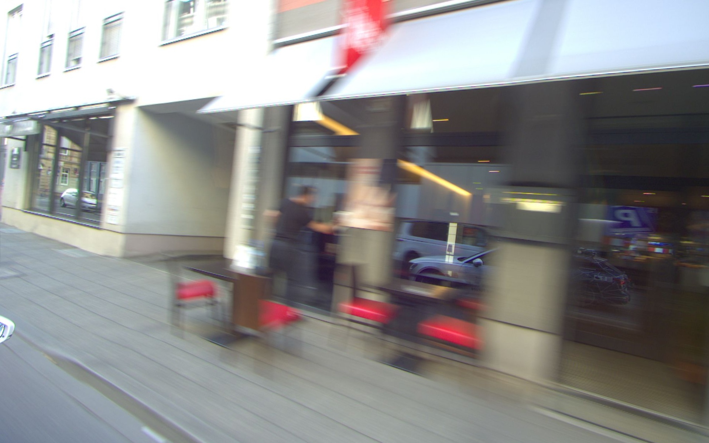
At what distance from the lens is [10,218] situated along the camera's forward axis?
10701 millimetres

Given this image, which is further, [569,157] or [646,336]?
[646,336]

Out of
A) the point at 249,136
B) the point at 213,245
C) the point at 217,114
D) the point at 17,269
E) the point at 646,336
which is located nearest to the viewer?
the point at 217,114

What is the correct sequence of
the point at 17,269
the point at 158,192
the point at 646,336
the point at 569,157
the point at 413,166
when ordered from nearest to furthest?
the point at 569,157 → the point at 646,336 → the point at 17,269 → the point at 158,192 → the point at 413,166

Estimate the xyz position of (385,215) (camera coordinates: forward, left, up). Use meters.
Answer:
(4.33, -0.35, 0.19)

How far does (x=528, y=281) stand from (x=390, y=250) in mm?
1569

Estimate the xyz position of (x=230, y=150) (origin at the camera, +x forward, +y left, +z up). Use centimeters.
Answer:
(941, 324, 202)

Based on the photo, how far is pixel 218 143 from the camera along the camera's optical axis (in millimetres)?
9067

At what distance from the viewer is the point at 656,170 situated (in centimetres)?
740

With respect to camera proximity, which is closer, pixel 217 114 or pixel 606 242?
pixel 217 114

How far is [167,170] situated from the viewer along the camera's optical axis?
8.07 metres

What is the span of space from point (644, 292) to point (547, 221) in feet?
14.4

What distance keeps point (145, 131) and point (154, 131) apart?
19cm

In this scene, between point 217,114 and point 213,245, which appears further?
point 213,245

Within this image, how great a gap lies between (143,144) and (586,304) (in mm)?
9112

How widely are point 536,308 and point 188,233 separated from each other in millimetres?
7732

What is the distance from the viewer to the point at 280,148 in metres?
5.25

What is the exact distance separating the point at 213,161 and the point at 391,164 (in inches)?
244

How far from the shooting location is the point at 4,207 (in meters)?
11.0

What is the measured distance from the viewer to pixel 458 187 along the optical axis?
13.5 m

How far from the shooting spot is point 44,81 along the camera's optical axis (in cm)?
987

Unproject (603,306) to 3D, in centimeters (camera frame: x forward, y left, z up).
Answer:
(637, -432, -126)

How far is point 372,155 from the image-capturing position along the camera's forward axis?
174 inches
